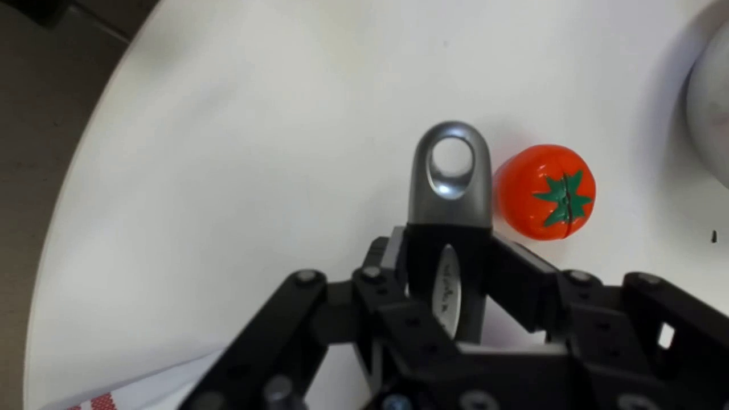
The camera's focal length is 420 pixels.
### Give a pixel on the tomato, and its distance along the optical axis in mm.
(545, 192), 238 millimeters

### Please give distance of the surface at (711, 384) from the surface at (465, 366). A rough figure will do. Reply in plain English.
Close to 59 millimeters.

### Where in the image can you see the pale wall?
I can't answer that: there isn't a pale wall in the photo.

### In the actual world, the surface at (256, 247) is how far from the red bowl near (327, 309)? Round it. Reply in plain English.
There isn't a red bowl in this view.

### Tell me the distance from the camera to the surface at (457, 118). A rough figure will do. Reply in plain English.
Depth: 266 millimeters.

